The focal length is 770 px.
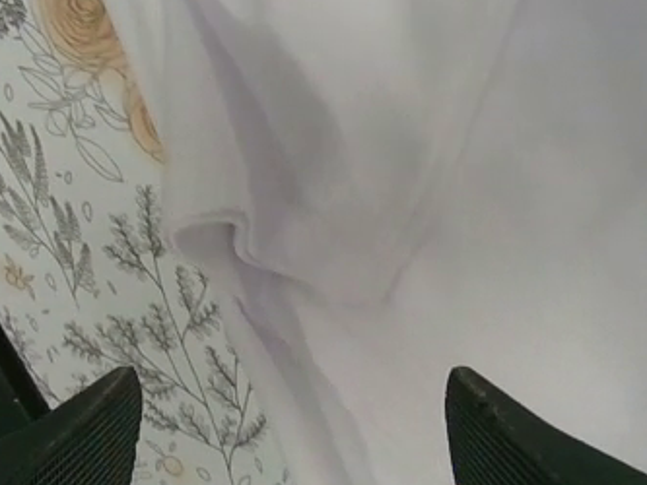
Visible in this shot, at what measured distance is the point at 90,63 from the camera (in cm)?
24.4

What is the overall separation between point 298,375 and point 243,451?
44 millimetres

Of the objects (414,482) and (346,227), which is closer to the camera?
(346,227)

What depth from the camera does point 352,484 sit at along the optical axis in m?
0.27

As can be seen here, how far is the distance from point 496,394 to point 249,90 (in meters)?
0.13

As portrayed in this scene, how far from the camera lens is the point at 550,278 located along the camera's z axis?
21.9 centimetres

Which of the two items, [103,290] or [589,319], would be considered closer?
[589,319]

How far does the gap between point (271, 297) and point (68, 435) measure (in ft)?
0.49

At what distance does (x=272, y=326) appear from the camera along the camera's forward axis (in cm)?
25.7

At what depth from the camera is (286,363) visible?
0.26 m

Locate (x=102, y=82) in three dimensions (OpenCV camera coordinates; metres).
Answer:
(-0.071, -0.051, 0.245)

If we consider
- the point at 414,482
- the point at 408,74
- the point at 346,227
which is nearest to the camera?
the point at 408,74

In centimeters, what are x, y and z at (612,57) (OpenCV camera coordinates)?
(7.2, -4.6, 19.3)

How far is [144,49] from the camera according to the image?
236 millimetres

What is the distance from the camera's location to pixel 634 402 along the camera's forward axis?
0.733ft

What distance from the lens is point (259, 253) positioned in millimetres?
248

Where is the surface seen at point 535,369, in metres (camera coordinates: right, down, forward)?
(0.064, 0.039, 0.230)

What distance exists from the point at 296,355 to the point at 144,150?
3.34 inches

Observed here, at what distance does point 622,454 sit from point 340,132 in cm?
12.9

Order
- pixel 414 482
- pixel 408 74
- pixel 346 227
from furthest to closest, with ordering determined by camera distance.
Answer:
pixel 414 482 > pixel 346 227 > pixel 408 74

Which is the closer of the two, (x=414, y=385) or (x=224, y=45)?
(x=224, y=45)

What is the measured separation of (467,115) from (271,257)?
7.8cm

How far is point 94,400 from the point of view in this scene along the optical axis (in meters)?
0.12
